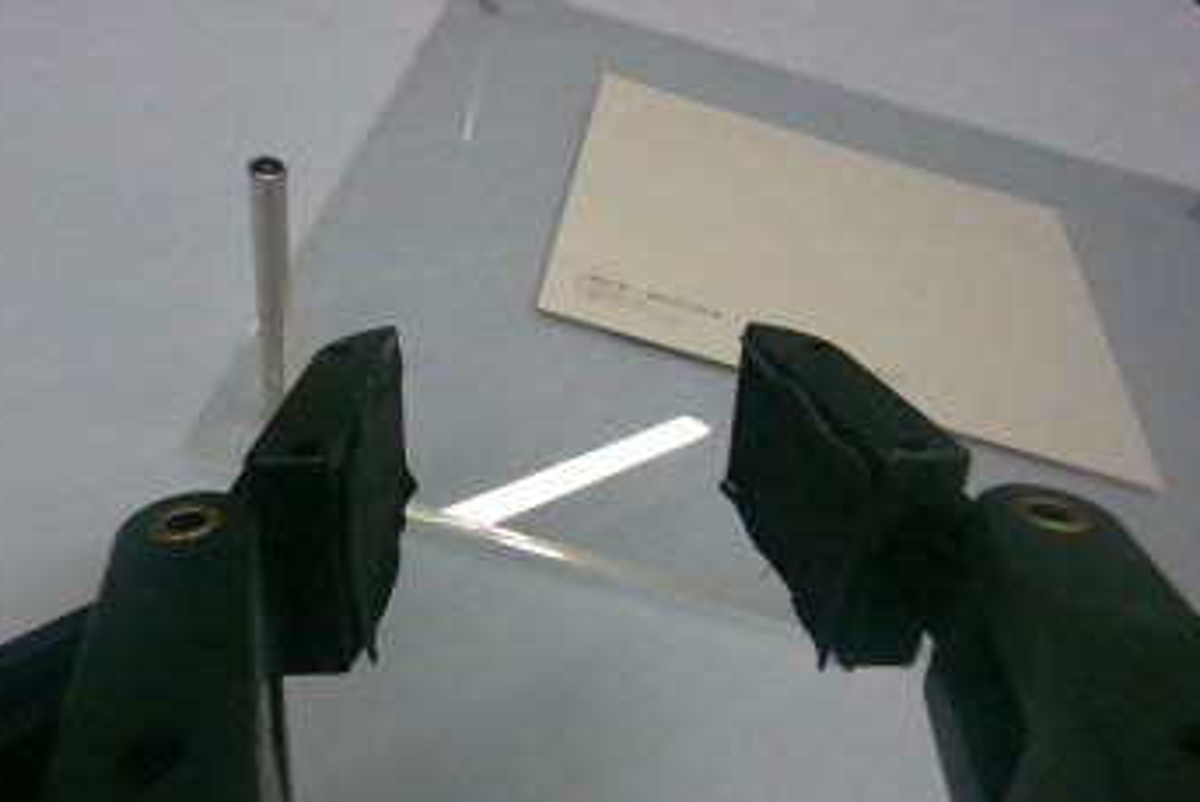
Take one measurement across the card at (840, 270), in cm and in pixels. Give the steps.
True size ≈ 18.7 cm
Endpoints: (572, 191), (1109, 349)
Apparent size = √((1109 - 572)² + (349 - 191)²) = 560 px
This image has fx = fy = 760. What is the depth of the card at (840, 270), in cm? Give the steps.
Depth = focal length × true size / apparent size = 760 × 18.7 / 560 = 25.4 cm
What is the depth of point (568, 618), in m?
0.158
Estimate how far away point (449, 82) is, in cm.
27.3
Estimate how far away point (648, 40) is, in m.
0.322
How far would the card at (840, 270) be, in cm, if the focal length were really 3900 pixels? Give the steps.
Depth = focal length × true size / apparent size = 3900 × 18.7 / 560 = 130.2 cm
